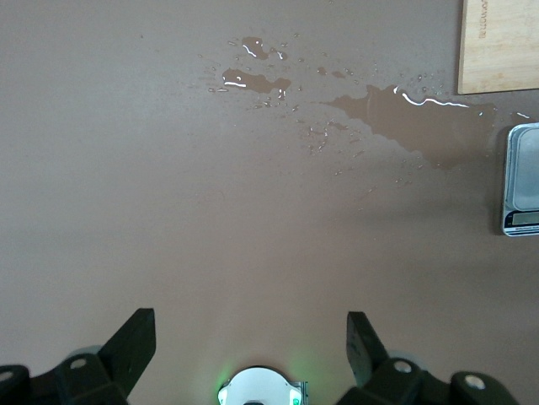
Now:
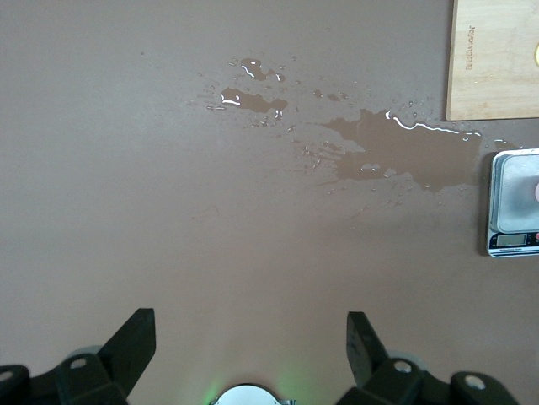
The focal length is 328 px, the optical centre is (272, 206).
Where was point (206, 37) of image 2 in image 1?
[205, 16]
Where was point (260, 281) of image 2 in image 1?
[268, 265]
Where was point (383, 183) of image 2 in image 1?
[392, 162]
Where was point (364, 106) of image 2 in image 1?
[370, 82]
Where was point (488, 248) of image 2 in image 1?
[504, 227]
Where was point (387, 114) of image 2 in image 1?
[395, 90]
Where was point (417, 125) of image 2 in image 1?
[426, 100]
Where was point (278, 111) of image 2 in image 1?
[281, 91]
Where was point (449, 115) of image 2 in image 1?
[461, 88]
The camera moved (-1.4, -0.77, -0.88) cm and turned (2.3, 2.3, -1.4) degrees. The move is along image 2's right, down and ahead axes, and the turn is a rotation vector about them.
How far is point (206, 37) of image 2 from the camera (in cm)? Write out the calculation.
Match in image 1: (205, 16)
Lens distortion: small
Without the rotation = (205, 16) rotated by (-2.3, -2.3, 1.4) degrees = (197, 30)
Parallax in x = 197 - 206 = -9 px, too small to triangulate
Depth ≈ 57.2 cm
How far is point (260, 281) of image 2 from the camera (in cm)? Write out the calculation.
Match in image 1: (268, 265)
Lens distortion: small
Without the rotation = (268, 265) rotated by (-2.3, -2.3, 1.4) degrees = (253, 279)
Parallax in x = 253 - 260 = -7 px, too small to triangulate
Depth ≈ 66.8 cm
